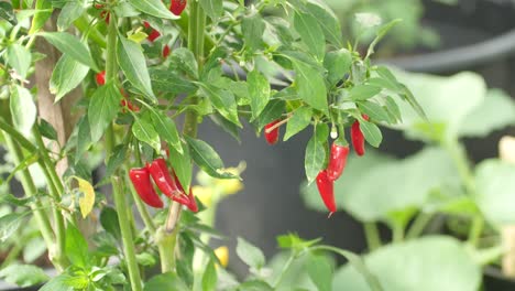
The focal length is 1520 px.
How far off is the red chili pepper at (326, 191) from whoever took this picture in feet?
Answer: The camera is 4.5 feet from the red chili pepper at (326, 191).
